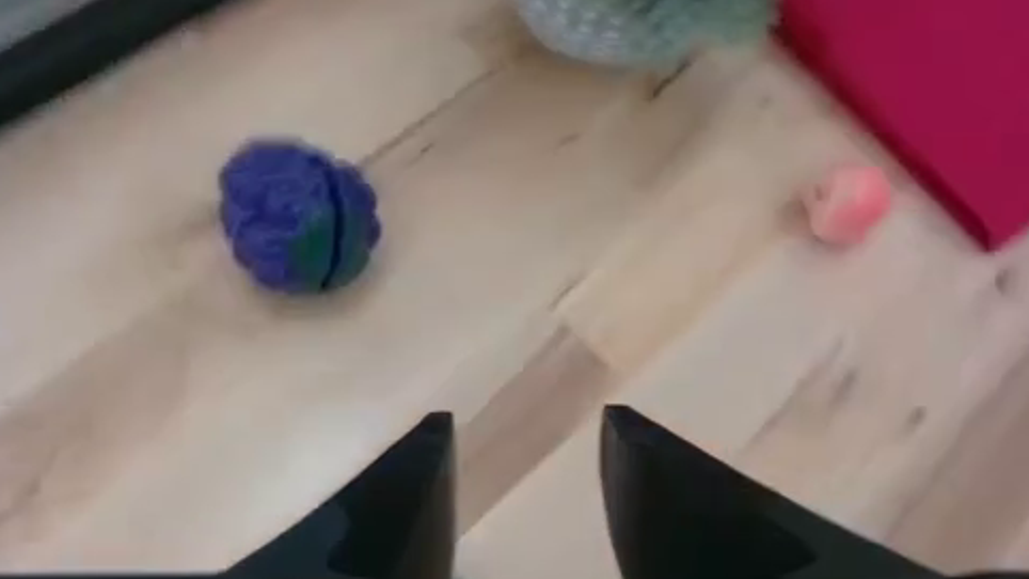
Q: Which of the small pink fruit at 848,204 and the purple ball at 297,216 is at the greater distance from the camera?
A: small pink fruit
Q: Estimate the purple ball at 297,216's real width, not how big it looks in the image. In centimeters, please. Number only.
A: 5.0
